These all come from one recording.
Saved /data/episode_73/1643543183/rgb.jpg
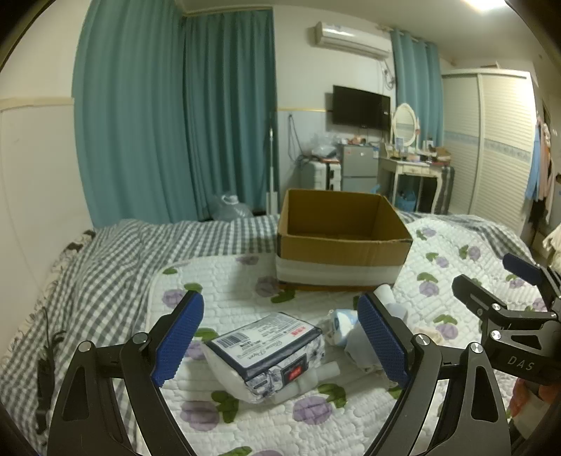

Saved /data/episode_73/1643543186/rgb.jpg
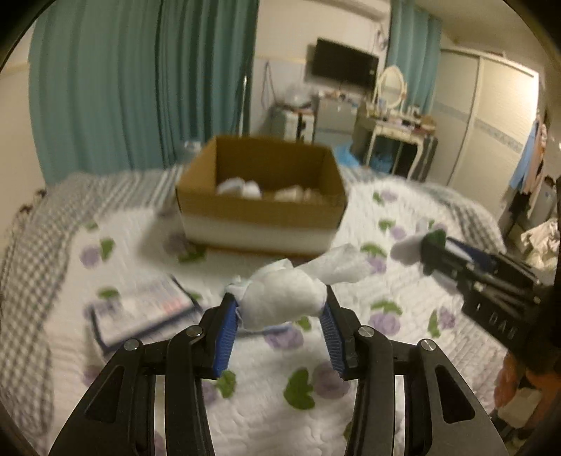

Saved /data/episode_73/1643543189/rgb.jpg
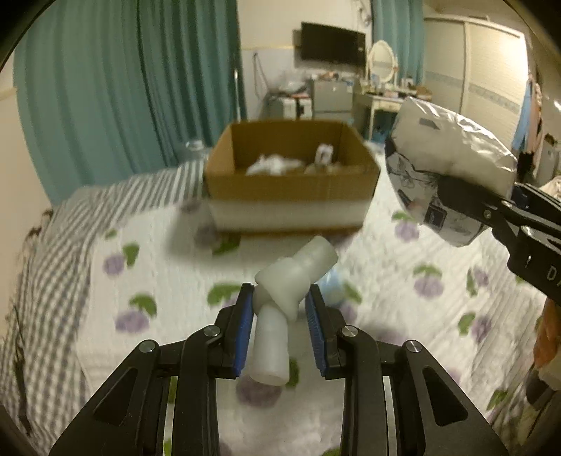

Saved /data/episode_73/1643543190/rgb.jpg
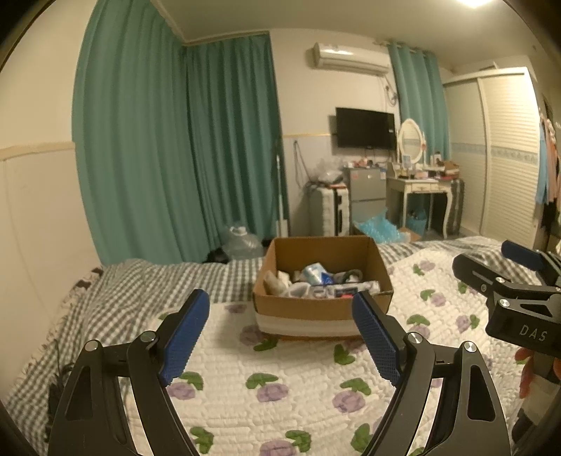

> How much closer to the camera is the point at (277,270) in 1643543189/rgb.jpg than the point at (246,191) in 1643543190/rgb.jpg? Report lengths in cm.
207.5 centimetres
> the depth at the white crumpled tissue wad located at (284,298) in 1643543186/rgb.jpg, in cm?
11.1 centimetres
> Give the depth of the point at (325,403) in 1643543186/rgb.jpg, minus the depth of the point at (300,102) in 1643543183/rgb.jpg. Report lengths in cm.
-169.3 centimetres
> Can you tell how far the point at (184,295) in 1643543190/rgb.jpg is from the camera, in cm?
45.5 centimetres
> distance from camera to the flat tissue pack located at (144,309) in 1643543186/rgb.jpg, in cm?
17.0 centimetres
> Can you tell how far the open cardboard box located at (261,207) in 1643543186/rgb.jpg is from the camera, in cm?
25.0 centimetres
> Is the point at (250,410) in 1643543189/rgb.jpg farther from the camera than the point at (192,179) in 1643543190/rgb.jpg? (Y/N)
N
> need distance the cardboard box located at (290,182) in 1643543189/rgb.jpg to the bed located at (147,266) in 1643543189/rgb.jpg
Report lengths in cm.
21.7 centimetres
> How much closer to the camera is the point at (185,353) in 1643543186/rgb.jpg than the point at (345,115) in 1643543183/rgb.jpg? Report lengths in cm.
184.6 centimetres
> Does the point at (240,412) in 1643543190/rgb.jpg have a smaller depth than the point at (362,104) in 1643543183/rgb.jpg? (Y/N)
Y
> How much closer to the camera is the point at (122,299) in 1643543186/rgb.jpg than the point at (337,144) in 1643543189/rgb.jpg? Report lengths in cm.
19.9 centimetres
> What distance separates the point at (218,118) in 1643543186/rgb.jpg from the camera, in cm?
182.1 centimetres
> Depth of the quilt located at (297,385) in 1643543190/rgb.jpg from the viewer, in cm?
27.1 centimetres
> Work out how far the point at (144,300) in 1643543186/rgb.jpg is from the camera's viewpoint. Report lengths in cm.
18.2 centimetres
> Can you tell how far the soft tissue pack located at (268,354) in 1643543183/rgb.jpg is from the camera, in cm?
18.3 centimetres
